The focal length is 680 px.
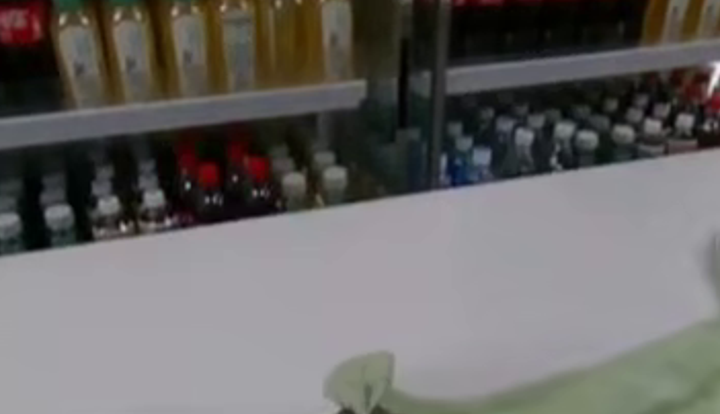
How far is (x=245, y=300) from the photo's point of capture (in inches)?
16.16

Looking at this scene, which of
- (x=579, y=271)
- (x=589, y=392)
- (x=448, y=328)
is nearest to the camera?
(x=589, y=392)

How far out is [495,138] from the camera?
1271 mm

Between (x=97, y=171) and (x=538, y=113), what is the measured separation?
833 millimetres

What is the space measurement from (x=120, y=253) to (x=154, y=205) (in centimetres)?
57.9

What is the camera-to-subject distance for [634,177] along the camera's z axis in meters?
0.584

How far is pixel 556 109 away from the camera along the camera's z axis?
1.404 meters

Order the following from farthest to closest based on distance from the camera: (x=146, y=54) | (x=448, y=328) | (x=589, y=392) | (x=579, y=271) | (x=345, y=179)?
(x=345, y=179) → (x=146, y=54) → (x=579, y=271) → (x=448, y=328) → (x=589, y=392)

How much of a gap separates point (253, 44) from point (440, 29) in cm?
26.5

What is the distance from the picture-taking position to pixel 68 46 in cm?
89.7

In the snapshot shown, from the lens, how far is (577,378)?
1.167ft

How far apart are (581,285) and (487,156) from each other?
0.783 metres

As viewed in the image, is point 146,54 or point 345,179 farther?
point 345,179

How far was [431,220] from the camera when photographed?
50.9 cm

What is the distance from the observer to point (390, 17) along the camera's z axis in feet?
3.211

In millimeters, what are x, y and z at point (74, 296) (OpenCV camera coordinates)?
(-178, 55, 409)

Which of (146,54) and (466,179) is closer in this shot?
(146,54)

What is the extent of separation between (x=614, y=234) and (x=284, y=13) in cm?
65.0

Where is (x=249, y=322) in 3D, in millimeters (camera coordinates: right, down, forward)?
(-65, 68, 390)

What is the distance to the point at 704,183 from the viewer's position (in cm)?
57.9

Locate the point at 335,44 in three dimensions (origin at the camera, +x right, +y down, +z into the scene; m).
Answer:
(-0.039, -0.241, 1.033)

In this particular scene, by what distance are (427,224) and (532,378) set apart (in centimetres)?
17.0

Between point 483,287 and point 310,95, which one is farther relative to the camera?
point 310,95
